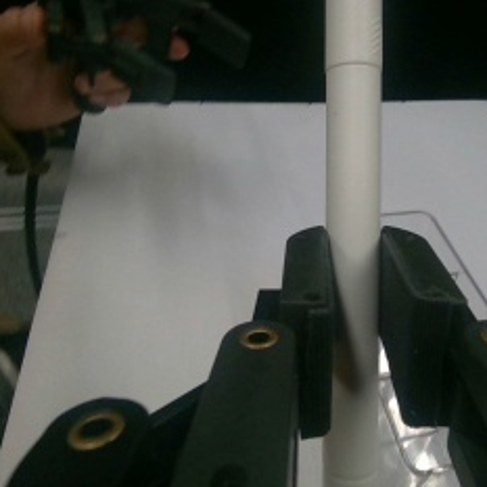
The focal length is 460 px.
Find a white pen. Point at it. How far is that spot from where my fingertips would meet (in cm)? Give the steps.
Where the fingertips would meet: at (340, 262), depth ≈ 11.2 cm
White pen: at (354, 155), depth ≈ 9.9 cm
Forward = object depth − fingertip depth = 9.9 − 11.2 = -1.3 cm
Right of the fingertips ≈ 0.2 cm
Down from the fingertips ≈ -2.4 cm
Straight-line distance = √(forward² + right² + down²) = √((-1.3)² + 0.2² + (-2.4)²) = 2.7 cm
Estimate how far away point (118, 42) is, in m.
0.265
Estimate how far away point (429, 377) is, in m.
0.075
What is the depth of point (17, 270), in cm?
111.5
